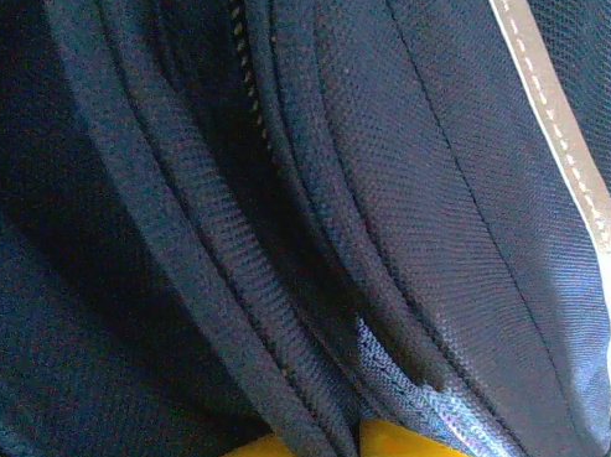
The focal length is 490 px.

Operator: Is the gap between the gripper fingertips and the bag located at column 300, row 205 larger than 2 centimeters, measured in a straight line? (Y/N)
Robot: Y
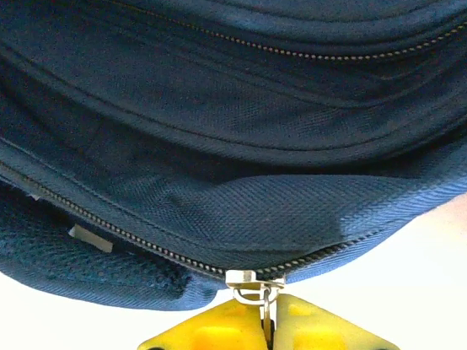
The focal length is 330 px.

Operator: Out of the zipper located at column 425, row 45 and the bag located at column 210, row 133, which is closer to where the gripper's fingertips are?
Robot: The bag
